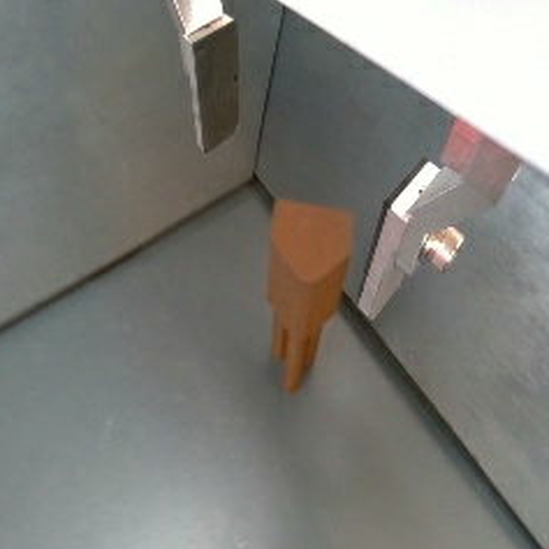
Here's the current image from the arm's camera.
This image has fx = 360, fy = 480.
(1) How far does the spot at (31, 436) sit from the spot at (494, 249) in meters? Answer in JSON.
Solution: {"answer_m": 0.300}
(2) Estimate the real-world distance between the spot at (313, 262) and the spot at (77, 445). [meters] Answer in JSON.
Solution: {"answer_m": 0.171}
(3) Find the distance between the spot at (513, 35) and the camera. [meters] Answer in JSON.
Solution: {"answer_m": 0.064}
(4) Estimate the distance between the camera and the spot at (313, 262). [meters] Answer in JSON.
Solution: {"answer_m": 0.168}
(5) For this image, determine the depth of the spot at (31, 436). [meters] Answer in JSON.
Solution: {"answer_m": 0.220}
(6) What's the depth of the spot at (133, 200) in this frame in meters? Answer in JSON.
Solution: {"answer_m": 0.281}
